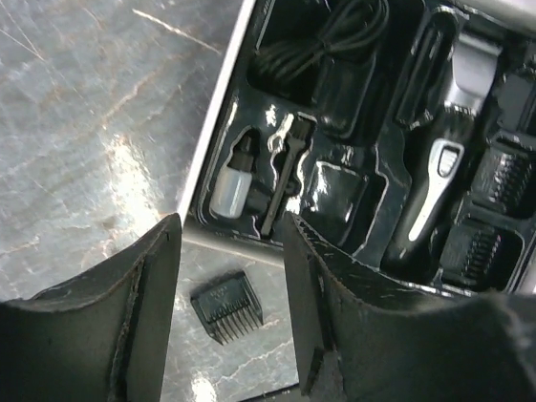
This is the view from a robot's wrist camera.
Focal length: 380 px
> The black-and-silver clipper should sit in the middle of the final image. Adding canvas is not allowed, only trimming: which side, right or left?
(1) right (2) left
2
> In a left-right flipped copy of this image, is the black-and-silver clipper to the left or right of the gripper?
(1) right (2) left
2
